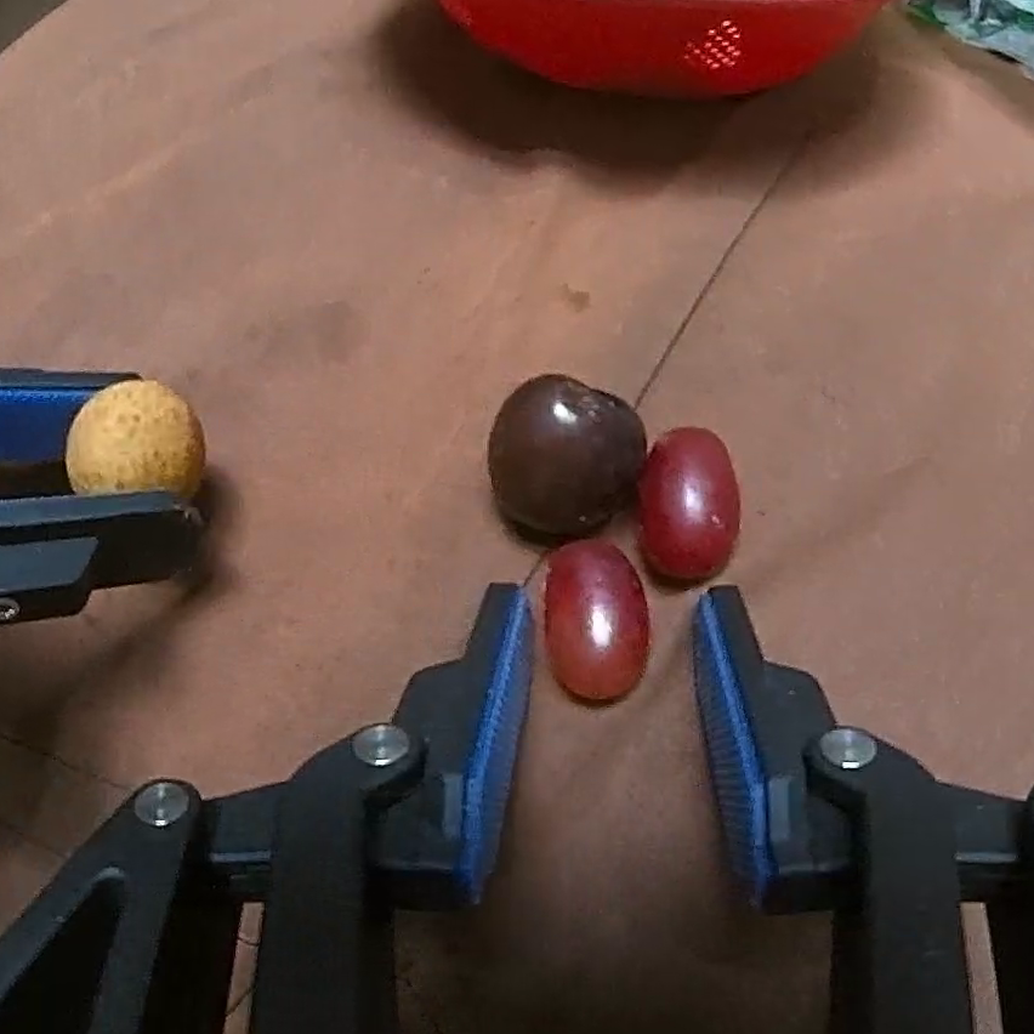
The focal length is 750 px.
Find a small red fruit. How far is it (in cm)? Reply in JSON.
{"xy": [691, 495], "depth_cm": 12.7}
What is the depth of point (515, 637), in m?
0.105
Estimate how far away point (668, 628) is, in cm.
13.0
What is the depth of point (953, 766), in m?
0.115
